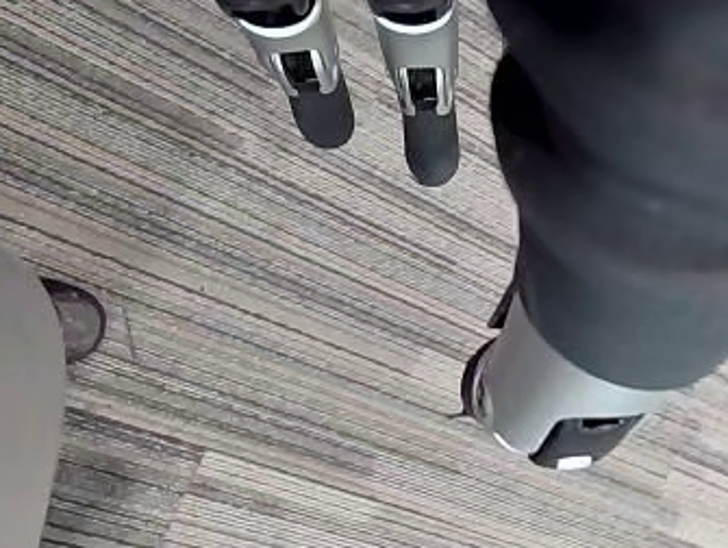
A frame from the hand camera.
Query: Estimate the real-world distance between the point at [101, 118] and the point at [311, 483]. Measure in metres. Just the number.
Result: 0.341
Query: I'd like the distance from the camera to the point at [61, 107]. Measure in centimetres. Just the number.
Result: 54.8
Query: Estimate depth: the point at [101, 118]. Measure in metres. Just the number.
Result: 0.556
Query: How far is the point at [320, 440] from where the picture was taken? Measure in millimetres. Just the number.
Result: 607
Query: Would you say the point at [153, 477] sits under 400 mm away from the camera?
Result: No.
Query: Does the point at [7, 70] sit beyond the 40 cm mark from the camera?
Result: Yes.
